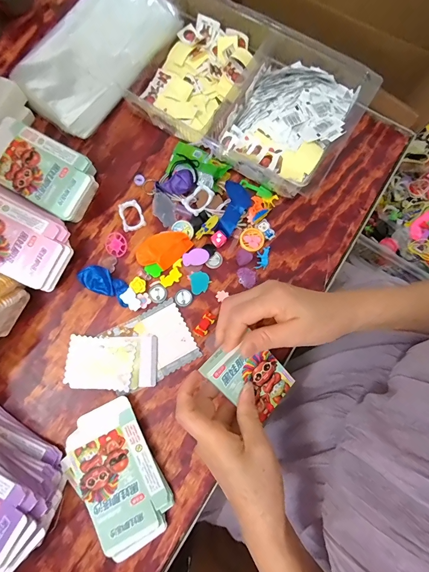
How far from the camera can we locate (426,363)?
26.0 centimetres

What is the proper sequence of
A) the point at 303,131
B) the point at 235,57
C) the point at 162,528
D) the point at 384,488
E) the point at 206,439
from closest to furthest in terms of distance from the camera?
the point at 384,488 < the point at 206,439 < the point at 162,528 < the point at 303,131 < the point at 235,57

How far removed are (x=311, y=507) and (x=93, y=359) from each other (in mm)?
321

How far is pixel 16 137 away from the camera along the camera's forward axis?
404mm

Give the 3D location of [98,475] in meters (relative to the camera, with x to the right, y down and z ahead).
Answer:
(-0.134, 0.218, 0.349)

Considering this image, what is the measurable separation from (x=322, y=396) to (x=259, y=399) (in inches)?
4.24

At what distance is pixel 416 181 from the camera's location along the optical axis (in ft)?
2.21

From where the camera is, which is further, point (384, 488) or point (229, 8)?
point (229, 8)

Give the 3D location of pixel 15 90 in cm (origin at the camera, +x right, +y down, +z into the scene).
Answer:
(-28.2, -27.7, 42.8)

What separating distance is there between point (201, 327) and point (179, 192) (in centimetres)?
19.2

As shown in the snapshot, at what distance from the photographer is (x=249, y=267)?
0.41 metres

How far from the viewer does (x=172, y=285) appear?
41.1cm

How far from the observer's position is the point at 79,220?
428mm

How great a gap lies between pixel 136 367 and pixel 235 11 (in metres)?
0.52

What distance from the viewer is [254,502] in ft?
0.86

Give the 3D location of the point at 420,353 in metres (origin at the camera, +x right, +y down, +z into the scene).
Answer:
(0.190, 0.062, 0.278)

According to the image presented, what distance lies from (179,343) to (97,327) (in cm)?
11.2

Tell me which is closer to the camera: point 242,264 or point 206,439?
point 206,439

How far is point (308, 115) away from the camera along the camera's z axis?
1.319 ft

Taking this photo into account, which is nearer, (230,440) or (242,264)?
(230,440)

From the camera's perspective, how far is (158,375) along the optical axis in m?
0.39

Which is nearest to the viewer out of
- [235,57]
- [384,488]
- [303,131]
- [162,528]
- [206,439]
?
[384,488]

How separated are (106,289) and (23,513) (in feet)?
0.85
